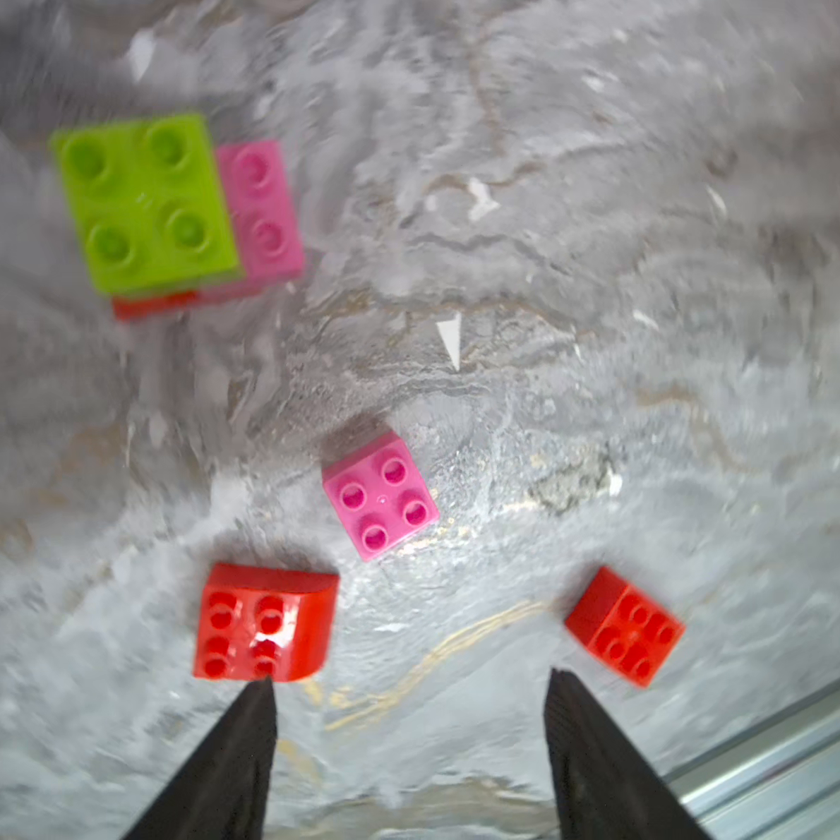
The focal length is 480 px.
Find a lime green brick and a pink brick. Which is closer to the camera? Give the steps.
Lime green brick: at (145, 202), depth ≈ 10.5 cm
Pink brick: at (380, 495), depth ≈ 16.4 cm
Depths: 10.5 < 16.4
Answer: lime green brick
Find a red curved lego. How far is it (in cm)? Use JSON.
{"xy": [263, 623], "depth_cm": 15.9}
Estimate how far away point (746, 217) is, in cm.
19.6
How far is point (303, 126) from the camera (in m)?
0.161
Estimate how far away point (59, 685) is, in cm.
17.0
